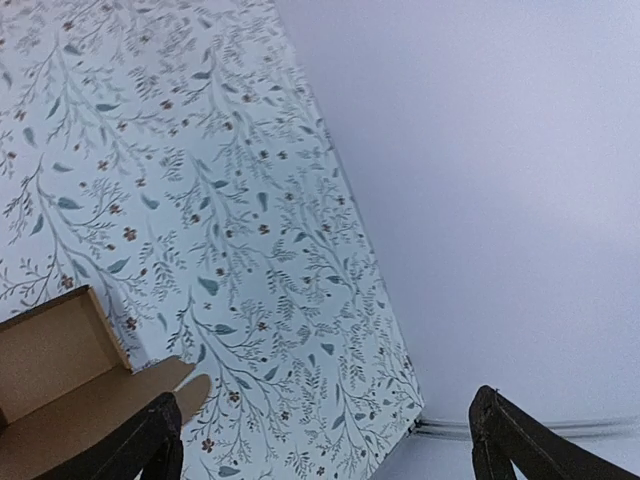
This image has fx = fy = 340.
Q1. How much left-right adjustment before the fingers are lined up with the box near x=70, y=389? Roughly is fine.
A1. Left by 267 mm

Q2. Tell me how far into the scene the box sits, measured from the camera. Roughly is fine.
A2. ~269 mm

Q3. Does the hand have to go higher or lower in its camera image to point at the box?
A3. Down

